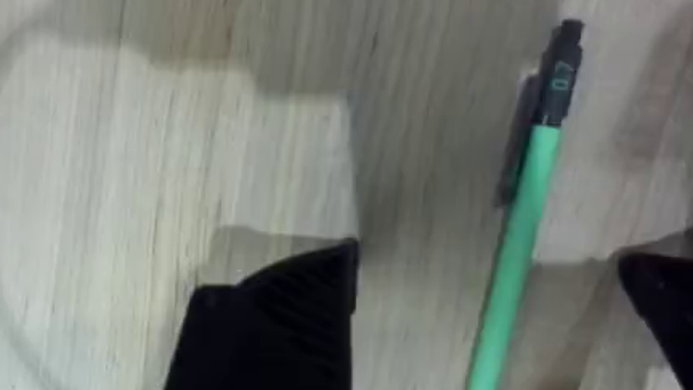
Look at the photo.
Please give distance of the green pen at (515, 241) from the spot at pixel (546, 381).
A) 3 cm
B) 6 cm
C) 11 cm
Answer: B
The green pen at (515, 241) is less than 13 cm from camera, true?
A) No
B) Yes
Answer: A
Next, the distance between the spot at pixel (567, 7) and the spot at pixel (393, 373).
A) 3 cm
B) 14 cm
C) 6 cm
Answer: B
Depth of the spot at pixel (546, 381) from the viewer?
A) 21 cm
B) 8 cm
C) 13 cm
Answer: A
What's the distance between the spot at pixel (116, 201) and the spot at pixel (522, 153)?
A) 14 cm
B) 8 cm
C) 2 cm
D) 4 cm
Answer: A
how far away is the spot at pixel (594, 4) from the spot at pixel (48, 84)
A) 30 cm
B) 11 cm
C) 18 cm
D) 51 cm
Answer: C
